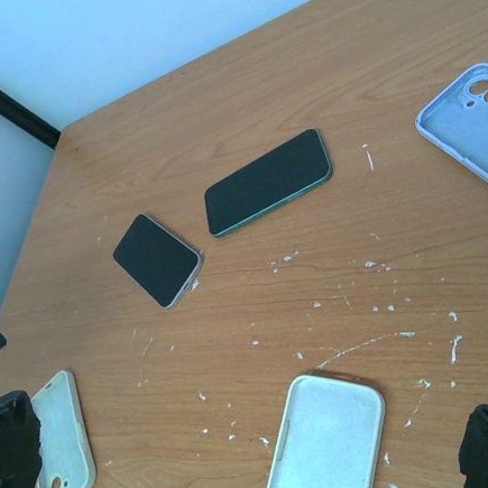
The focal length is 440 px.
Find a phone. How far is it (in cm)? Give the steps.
Location: (295, 167)
Edge pixels: (206, 215), (325, 150)
Size in pixels = √((325 - 206)² + (215 - 150)²) = 136 px
Real size ≈ 14.7 cm
Distance from the camera = focal length × real size / size in pixels = 440 × 14.7 / 136 = 47.6 cm
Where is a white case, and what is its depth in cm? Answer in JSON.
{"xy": [68, 473], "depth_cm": 47.2}
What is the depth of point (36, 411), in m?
0.550
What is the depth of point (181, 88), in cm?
65.7
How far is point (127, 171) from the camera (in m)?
0.650
